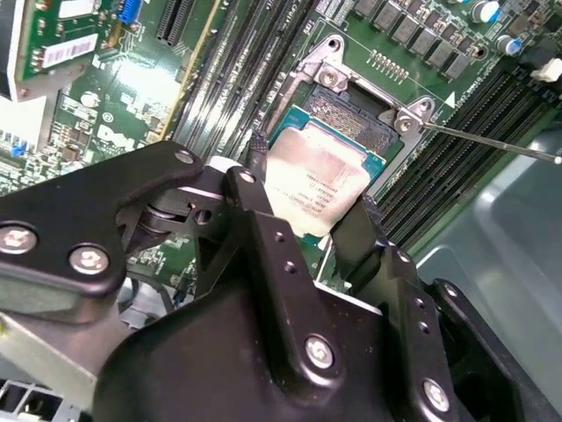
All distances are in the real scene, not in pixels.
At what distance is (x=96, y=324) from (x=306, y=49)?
0.145 m

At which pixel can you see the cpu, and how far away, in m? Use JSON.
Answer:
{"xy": [324, 186], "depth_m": 0.144}

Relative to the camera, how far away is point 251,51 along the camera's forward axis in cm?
16.1

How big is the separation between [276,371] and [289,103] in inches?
5.52

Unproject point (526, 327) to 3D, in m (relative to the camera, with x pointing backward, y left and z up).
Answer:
(-0.149, -0.107, -0.051)

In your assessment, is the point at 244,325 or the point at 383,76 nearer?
the point at 244,325

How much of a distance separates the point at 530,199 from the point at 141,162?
0.605 feet

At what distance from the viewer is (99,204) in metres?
0.073

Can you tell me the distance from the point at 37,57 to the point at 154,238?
6.7 cm

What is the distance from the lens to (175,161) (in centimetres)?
10.1

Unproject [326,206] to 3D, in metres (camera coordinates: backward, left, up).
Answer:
(-0.149, -0.020, 0.001)

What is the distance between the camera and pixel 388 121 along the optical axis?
178 mm

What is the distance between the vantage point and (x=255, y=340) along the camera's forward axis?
0.216ft

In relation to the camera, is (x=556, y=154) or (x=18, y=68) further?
(x=556, y=154)

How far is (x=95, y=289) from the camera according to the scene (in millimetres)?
58

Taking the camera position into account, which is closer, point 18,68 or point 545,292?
point 18,68

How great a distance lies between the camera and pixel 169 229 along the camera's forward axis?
0.332 ft

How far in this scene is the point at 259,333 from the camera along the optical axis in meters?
0.067
